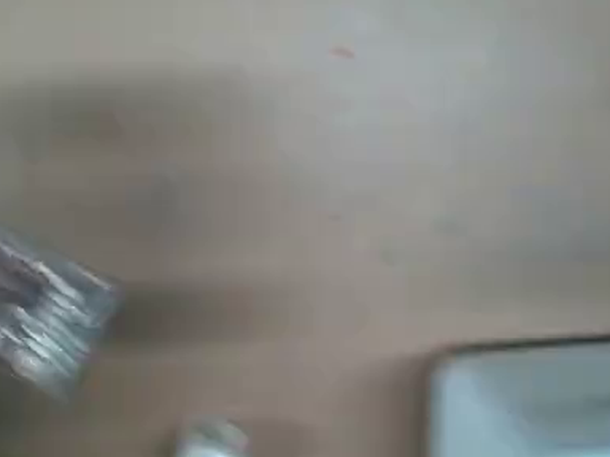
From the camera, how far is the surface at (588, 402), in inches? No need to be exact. It's roughly 11 inches from the lens.
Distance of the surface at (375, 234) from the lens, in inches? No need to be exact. It's about 13 inches away.
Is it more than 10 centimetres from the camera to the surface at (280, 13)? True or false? true
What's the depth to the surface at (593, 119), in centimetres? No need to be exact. Roughly 33 centimetres.
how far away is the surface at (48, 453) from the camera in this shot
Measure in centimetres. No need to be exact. 33 centimetres.
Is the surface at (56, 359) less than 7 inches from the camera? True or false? false
